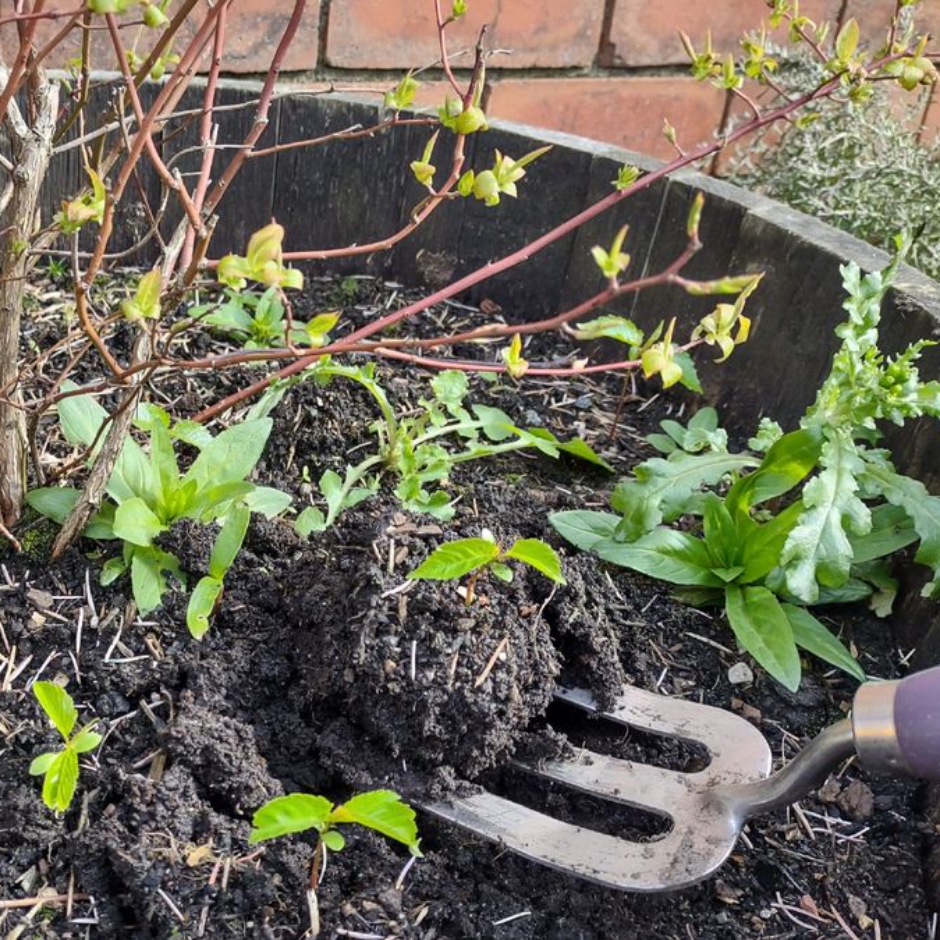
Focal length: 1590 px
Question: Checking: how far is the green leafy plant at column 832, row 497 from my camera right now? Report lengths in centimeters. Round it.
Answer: 68 cm from the camera.

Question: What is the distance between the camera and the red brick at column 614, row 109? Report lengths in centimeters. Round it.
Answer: The red brick at column 614, row 109 sits about 116 cm away.

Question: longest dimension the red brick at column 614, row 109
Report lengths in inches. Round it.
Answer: Around 7 in, longest side.

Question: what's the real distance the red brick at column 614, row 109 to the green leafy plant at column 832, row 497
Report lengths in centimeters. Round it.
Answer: Around 55 cm.

